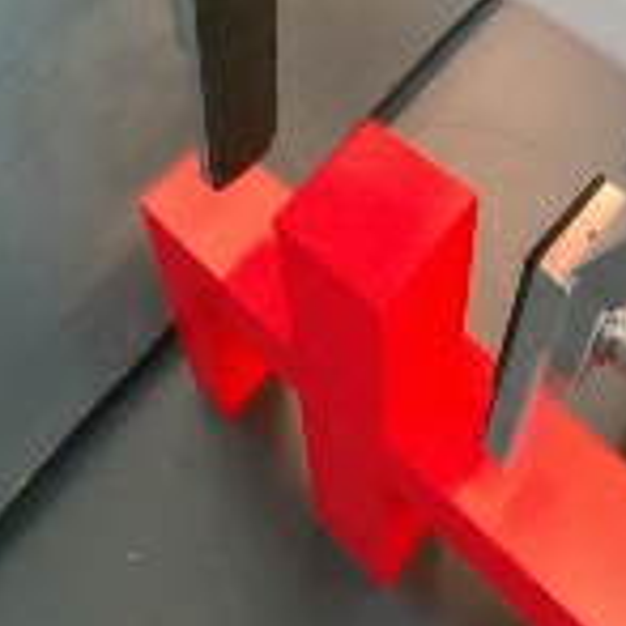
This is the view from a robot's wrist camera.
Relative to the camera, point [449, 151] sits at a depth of 29.5 centimeters.
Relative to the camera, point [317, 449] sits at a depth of 18.5 centimeters.
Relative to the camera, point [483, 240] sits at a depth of 26.8 centimeters.
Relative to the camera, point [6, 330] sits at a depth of 22.4 centimeters.
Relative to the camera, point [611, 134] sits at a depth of 29.2 centimeters.
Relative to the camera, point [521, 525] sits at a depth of 13.6 centimeters.
